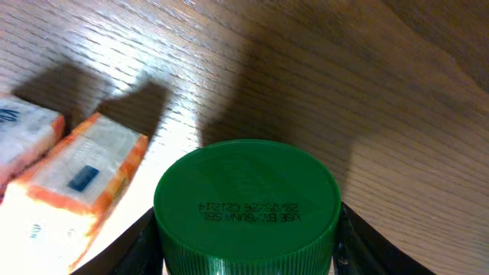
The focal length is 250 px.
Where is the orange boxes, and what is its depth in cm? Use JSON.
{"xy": [87, 172], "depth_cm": 8.3}
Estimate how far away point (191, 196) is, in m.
0.081
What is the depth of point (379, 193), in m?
0.140
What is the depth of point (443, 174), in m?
0.135
